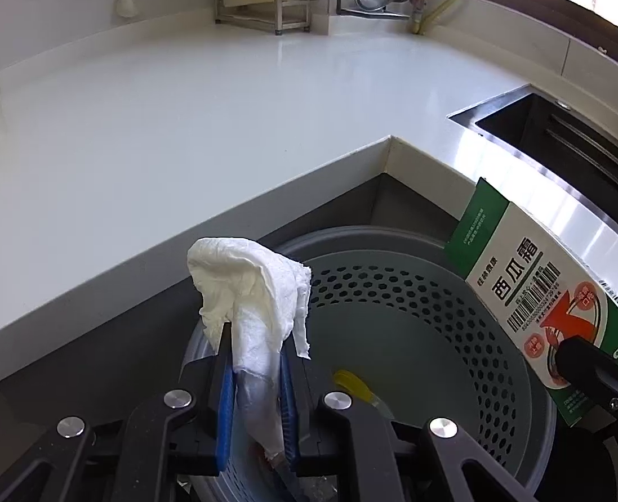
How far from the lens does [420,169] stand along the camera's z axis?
26.9cm

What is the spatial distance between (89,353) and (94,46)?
61.2 centimetres

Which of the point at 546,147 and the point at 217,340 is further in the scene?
the point at 546,147

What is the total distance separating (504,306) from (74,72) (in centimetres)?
61.4

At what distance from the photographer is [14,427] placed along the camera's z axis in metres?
0.15

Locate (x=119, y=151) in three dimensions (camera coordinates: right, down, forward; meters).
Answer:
(-0.144, -0.078, 0.229)

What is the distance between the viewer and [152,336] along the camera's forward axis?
214mm

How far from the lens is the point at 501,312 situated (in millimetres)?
154

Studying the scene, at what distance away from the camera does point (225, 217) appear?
192mm

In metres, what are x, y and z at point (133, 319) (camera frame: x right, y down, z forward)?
(-0.108, 0.043, 0.191)

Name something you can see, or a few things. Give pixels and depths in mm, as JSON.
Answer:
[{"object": "white L-shaped countertop", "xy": [143, 140], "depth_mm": 241}, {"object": "crumpled white tissue", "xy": [250, 298], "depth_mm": 112}, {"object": "grey perforated bin", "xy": [425, 298], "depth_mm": 313}]

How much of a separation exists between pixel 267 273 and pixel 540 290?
4.89 inches

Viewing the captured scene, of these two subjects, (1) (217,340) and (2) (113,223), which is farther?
(2) (113,223)

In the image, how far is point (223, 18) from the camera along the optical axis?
1.975ft

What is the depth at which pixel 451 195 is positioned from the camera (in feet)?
0.85

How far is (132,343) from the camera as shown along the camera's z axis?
0.20m

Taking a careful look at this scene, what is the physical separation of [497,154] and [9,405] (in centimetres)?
43.0

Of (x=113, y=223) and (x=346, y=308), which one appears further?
(x=346, y=308)
